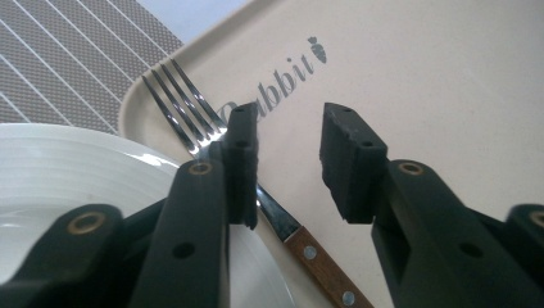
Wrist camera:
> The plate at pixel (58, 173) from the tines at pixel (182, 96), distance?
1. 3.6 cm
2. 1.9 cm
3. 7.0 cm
3
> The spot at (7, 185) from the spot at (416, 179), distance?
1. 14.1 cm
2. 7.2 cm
1
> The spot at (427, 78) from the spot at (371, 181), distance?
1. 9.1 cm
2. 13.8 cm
2
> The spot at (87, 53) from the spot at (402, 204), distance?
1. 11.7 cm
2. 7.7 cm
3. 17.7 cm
3
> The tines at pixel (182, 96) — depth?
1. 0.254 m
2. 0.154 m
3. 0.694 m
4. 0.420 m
2
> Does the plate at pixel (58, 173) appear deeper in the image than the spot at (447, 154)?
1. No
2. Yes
1
